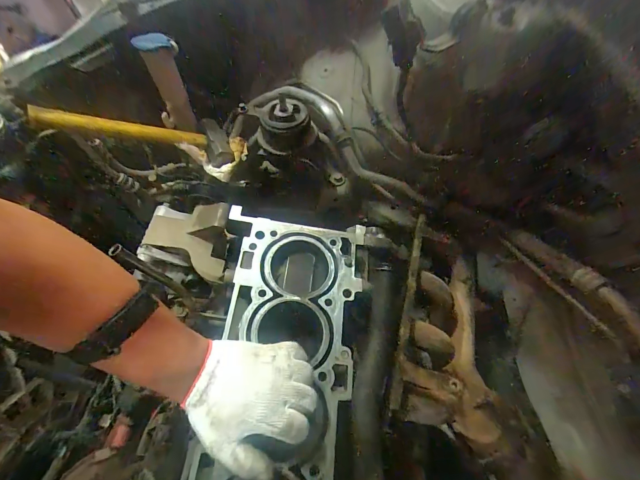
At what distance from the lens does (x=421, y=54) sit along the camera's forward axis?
366mm

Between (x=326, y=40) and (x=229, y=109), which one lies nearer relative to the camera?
(x=326, y=40)

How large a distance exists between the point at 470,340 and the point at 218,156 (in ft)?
1.788

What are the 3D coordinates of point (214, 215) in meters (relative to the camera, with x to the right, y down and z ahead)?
(-0.159, -0.036, 0.456)

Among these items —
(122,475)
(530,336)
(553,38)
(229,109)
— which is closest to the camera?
(122,475)

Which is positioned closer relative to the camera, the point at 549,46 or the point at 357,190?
the point at 549,46

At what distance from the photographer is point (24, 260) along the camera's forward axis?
24.5 centimetres

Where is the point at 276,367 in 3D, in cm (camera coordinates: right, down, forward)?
(-4.7, 13.9, 32.9)

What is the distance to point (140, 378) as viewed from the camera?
27.9 cm

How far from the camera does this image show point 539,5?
358mm

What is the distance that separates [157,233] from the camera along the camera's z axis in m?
0.465

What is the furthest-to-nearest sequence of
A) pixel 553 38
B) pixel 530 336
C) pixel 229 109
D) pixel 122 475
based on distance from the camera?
pixel 229 109 > pixel 530 336 > pixel 553 38 > pixel 122 475

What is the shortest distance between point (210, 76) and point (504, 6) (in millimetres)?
440

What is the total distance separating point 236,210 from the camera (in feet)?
1.496

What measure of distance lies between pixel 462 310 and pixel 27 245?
1.878 feet

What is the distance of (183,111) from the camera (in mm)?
548

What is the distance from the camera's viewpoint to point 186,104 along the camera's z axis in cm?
53.7

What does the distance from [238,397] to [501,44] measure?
0.512 metres

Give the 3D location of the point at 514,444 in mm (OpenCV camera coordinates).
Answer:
(310, 326, 482)

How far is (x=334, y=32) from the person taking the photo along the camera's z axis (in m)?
0.403

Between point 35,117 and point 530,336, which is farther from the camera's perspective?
point 530,336

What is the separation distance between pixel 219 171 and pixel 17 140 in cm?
26.0

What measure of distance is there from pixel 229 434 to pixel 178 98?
52.0cm
